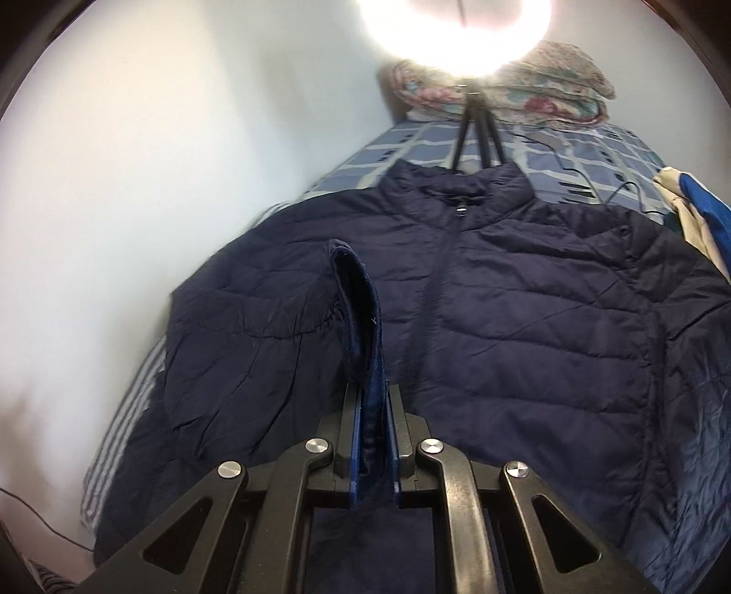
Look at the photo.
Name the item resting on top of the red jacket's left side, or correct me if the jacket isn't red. The jacket is navy, not red.
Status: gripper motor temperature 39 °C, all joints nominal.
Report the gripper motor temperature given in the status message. 39 °C
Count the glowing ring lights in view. One ring light.
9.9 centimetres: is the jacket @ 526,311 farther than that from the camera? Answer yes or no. Yes
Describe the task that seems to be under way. The gripper seems to be folding or arranging a jacket, holding part of it between its jaws.
